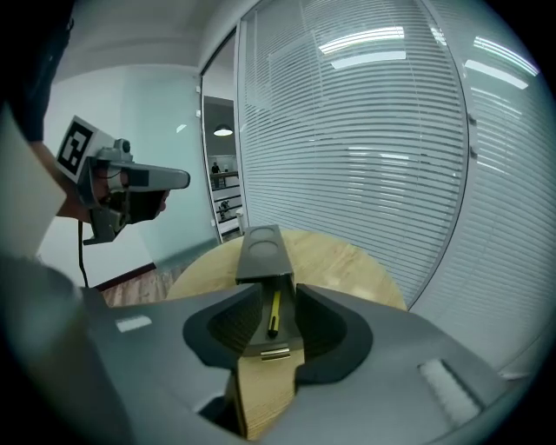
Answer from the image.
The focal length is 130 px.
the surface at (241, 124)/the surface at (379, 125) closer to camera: the surface at (379, 125)
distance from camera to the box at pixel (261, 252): 327 mm
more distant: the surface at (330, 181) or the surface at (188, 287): the surface at (330, 181)
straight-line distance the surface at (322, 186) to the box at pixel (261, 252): 384 mm
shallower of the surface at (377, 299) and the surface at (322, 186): the surface at (377, 299)
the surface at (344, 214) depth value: 504 mm
